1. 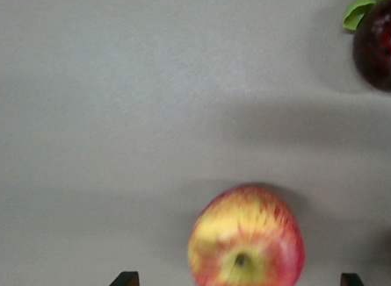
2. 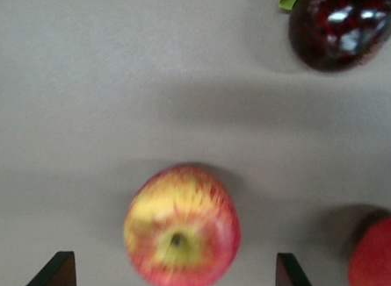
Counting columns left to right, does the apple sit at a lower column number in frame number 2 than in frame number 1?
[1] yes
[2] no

1

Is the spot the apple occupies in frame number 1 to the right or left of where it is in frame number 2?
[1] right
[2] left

1

